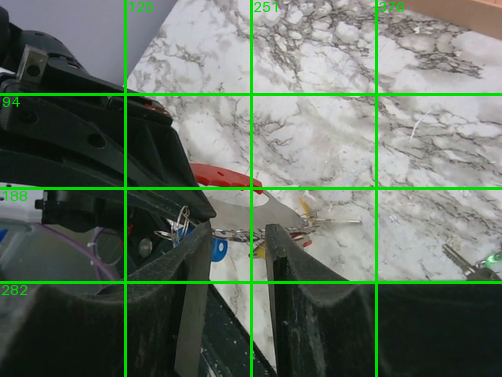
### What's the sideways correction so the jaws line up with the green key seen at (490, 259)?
right by 21.5 centimetres

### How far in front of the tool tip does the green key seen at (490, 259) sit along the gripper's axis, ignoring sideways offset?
3.8 centimetres

